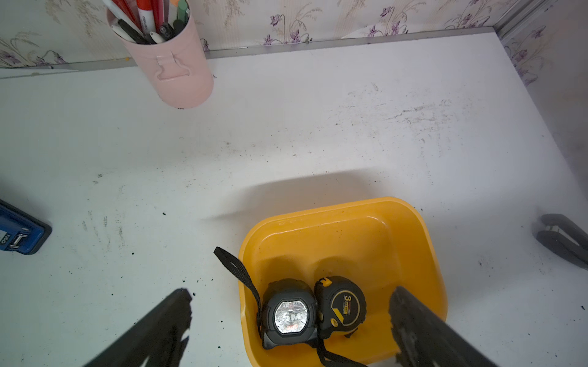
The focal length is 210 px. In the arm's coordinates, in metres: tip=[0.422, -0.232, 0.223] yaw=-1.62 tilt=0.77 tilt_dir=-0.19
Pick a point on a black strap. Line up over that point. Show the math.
Black strap: at (231, 263)
Going straight down, the gripper lands at: (270, 263)
Gap right in the picture ≈ -0.045 m
Gap up in the picture ≈ 0.005 m
Picture right, in the arm's axes = (cos(yaw), sin(yaw)) = (cos(-1.62), sin(-1.62)) = (-0.049, -0.999)
Picture up, in the arm's axes = (-sin(yaw), cos(yaw)) = (0.999, -0.049)
Move = gap right * picture right + gap up * picture up = -0.045 * (-0.049, -0.999) + 0.005 * (0.999, -0.049) = (0.007, 0.045) m
New position = tip + move = (0.422, -0.232) + (0.007, 0.045) = (0.429, -0.187) m
Length of the move = sqrt(0.007^2 + 0.045^2) = 0.046 m
Lined up already (within 0.02 m)? 0.046 >= 0.02, so no
